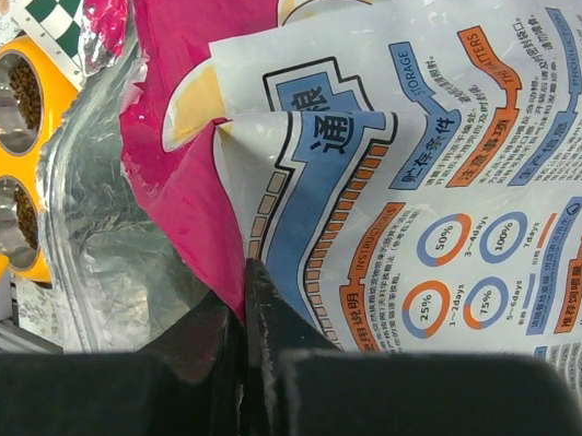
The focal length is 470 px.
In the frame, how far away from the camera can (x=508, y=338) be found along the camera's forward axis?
24.9 centimetres

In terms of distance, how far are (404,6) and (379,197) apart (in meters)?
0.08

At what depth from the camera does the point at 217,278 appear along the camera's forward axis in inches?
4.67

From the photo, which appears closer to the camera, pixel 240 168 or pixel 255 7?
pixel 240 168

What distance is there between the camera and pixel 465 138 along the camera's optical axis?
19.7 centimetres

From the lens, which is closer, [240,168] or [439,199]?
[240,168]

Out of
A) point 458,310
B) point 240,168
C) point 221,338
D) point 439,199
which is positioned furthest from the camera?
point 458,310

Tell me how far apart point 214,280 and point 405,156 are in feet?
0.33

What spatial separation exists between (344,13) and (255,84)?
0.159ft

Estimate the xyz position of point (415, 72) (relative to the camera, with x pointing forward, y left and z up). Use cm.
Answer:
(18.8, -4.8, 5.7)

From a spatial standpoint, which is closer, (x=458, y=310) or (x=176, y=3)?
(x=176, y=3)

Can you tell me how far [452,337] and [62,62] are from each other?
1.820 feet

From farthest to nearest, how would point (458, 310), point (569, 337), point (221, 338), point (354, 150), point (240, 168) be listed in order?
point (569, 337) > point (458, 310) > point (354, 150) > point (240, 168) > point (221, 338)

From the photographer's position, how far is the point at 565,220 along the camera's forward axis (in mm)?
245

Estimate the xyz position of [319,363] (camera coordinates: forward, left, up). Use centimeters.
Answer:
(3.4, -0.2, -1.0)

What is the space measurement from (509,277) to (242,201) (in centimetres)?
14.9

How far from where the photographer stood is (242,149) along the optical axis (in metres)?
0.15

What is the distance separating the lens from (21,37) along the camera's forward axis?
22.52 inches

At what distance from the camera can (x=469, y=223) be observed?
215 millimetres

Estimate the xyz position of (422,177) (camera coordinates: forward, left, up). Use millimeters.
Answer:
(194, -52, 16)

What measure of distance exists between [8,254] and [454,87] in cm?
68.6

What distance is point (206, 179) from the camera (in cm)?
13.6

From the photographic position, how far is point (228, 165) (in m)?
0.15
